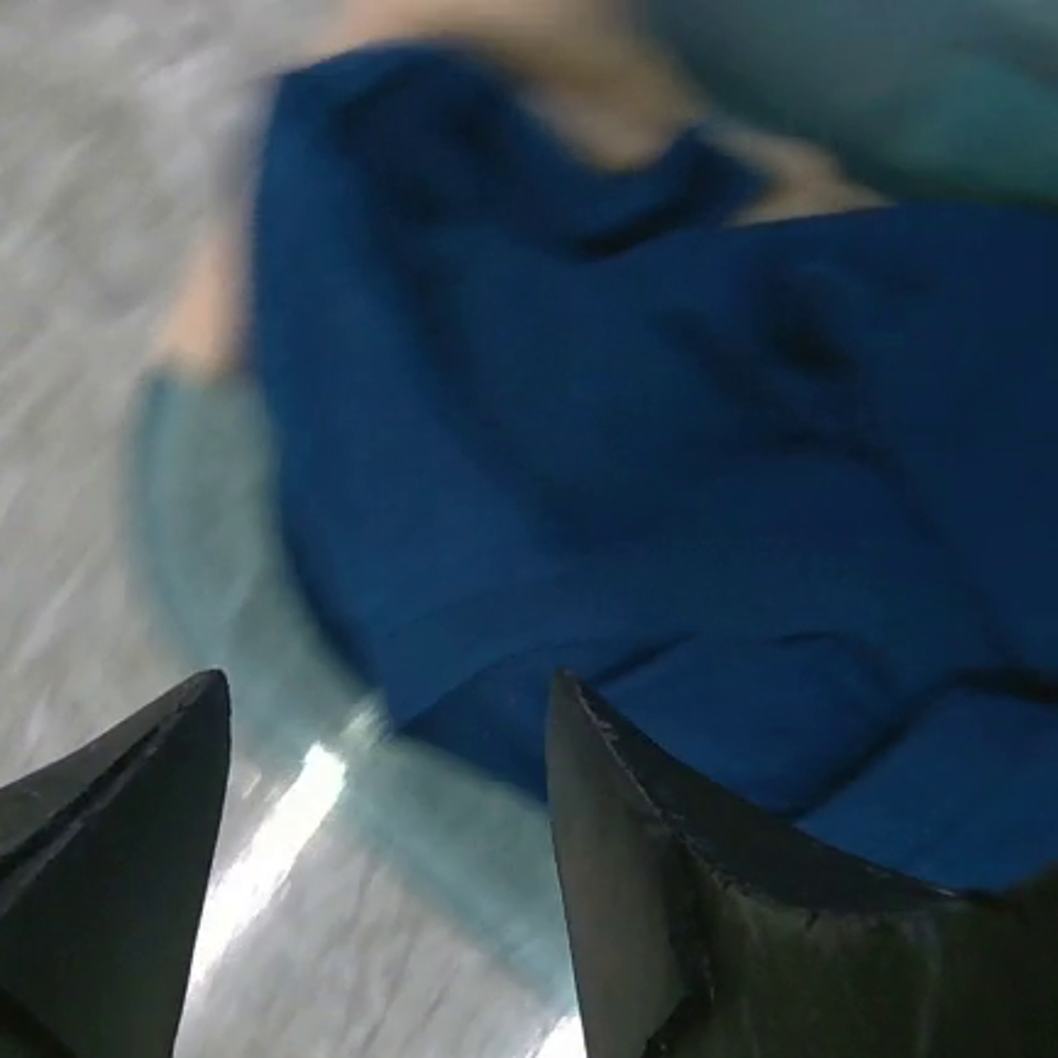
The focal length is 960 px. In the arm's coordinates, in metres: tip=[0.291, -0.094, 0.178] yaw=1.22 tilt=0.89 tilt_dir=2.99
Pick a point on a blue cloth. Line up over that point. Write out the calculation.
Blue cloth: at (824, 487)
Spot straight below the gripper: (496, 651)
Error right in the image ≈ 0.079 m
Error up in the image ≈ 0.041 m
Image right, in the arm's axes = (cos(yaw), sin(yaw)) = (cos(1.22), sin(1.22)) = (0.344, 0.939)
Image up, in the arm's axes = (-sin(yaw), cos(yaw)) = (-0.939, 0.344)
Move = error right × image right + error up × image up = 0.079 × (0.344, 0.939) + 0.041 × (-0.939, 0.344) = (-0.011, 0.088) m
Goal = tip + move = (0.291, -0.094) + (-0.011, 0.088) = (0.280, -0.006) m
Length of the move = √((-0.011)² + 0.088²) = 0.089 m
Already lined up (within 0.02 m)? 0.089 ≥ 0.02, so no
